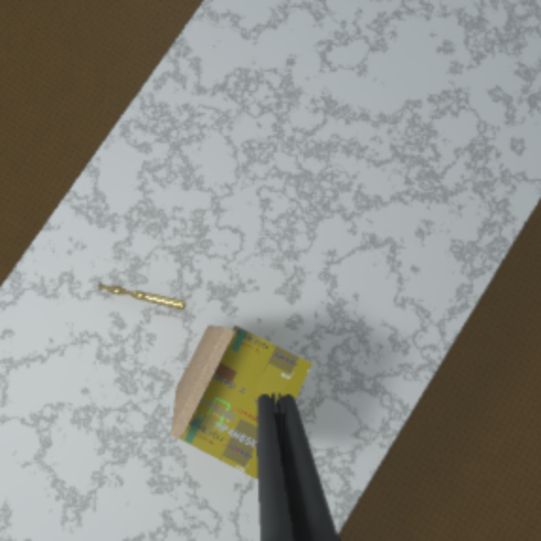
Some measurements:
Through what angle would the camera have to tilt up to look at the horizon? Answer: Approx. 78 deg.
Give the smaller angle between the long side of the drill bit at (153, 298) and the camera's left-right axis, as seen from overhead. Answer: Approx. 13 deg.
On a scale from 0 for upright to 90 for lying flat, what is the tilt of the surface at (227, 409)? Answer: Approx. 90 deg.
